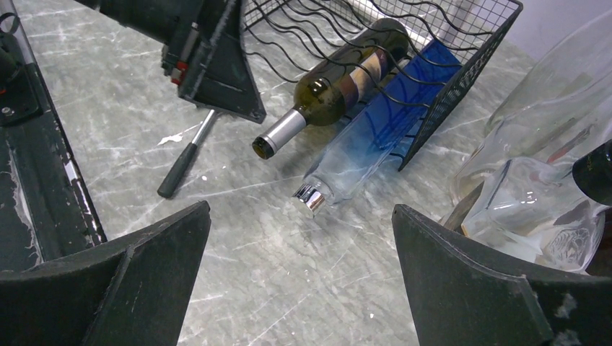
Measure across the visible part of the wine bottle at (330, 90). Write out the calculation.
True size ~ 7.1 cm
Edge pixels: (311, 69), (348, 109)
Apparent size = sqrt((348 - 311)**2 + (109 - 69)**2) = 54 px
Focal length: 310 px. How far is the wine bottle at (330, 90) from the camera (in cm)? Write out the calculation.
Distance from the camera = focal length * true size / apparent size = 310 * 7.1 / 54 = 40.8 cm
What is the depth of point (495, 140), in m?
0.325
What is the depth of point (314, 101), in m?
0.395
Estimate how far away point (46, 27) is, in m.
0.543
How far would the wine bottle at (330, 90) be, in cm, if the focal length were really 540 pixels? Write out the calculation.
Distance from the camera = focal length * true size / apparent size = 540 * 7.1 / 54 = 71.0 cm
